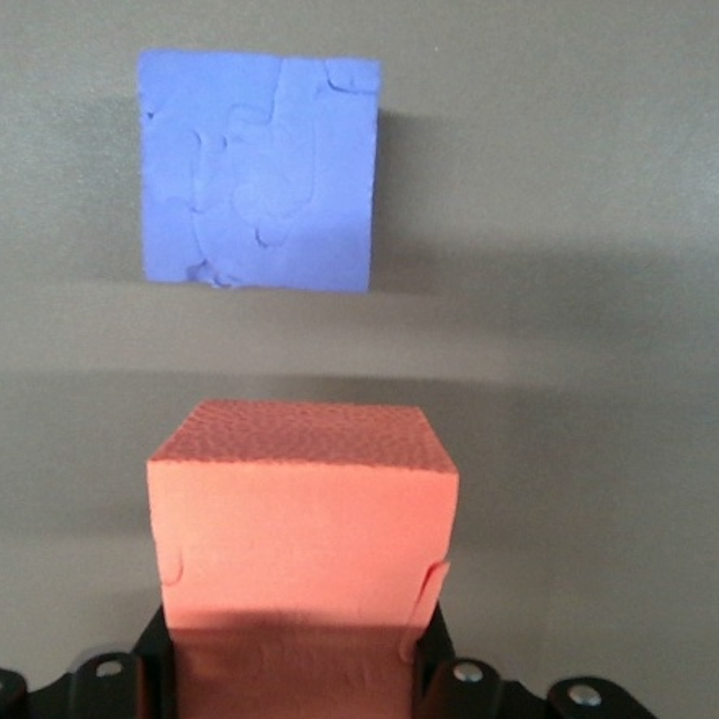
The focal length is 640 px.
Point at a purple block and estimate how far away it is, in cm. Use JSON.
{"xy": [260, 169], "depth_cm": 16.7}
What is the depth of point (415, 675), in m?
0.128
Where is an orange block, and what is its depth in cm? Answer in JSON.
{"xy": [298, 548], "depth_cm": 12.1}
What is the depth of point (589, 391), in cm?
24.5
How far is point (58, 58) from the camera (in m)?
0.210
